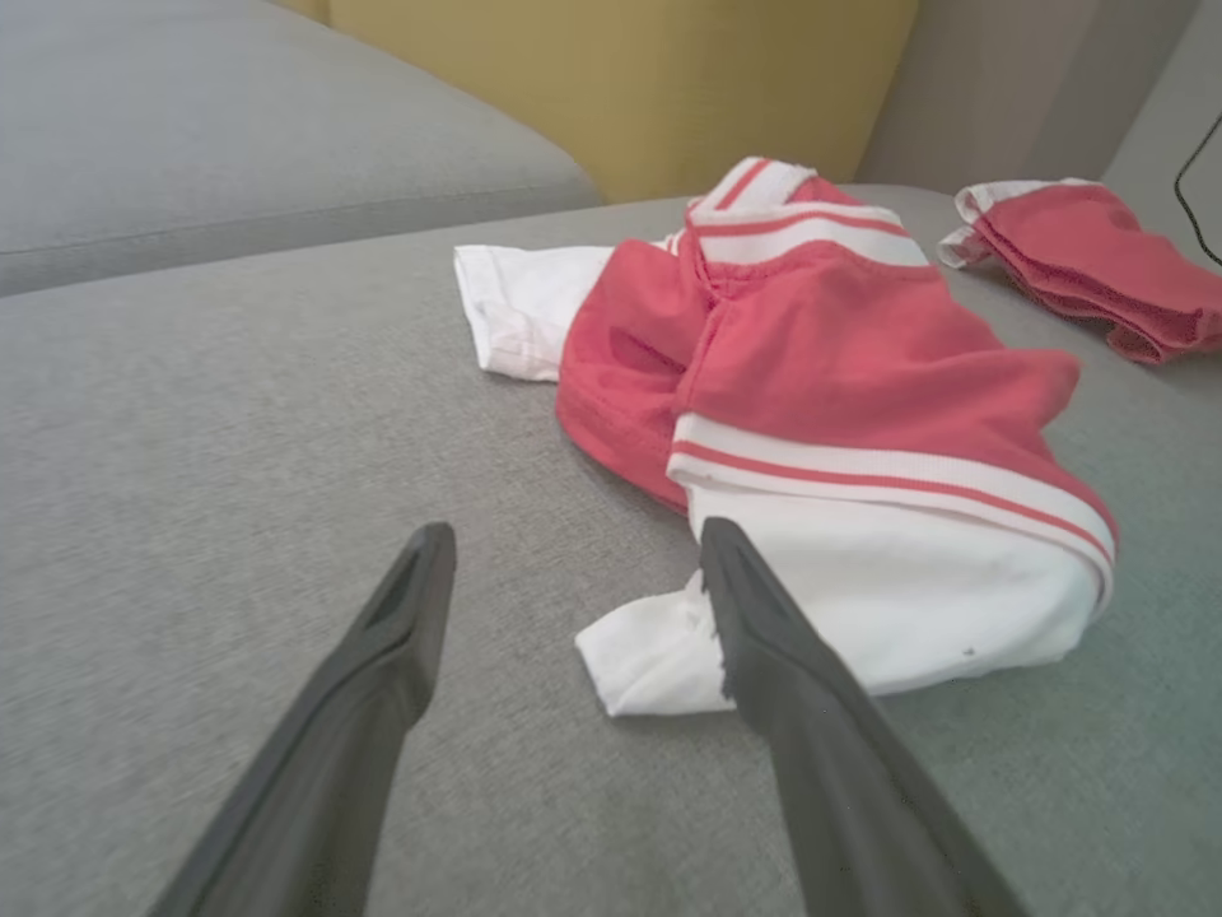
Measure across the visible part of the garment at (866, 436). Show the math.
Actual span ~ 16.1 cm
Edges: (633, 241), (1087, 621)
Span in the image = sqrt((1087 - 633)**2 + (621 - 241)**2) = 592 px
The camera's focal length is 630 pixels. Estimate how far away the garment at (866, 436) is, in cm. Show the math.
Depth = focal length * actual span / span in the image = 630 * 16.1 / 592 = 17.1 cm
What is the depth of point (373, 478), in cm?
19.5
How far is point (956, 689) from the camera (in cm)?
16.5
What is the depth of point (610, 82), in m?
0.61
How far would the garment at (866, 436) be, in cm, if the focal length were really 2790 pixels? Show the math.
Depth = focal length * actual span / span in the image = 2790 * 16.1 / 592 = 75.9 cm
